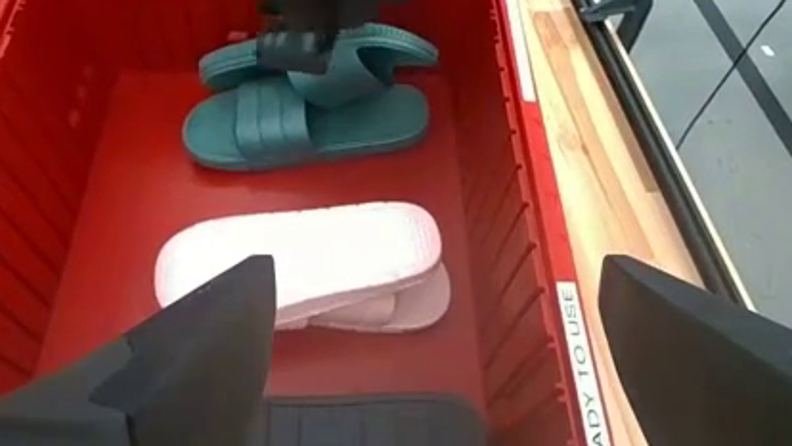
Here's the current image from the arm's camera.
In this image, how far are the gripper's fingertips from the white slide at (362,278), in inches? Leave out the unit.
15.3
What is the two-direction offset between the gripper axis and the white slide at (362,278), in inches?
1.3 left; 7.9 down
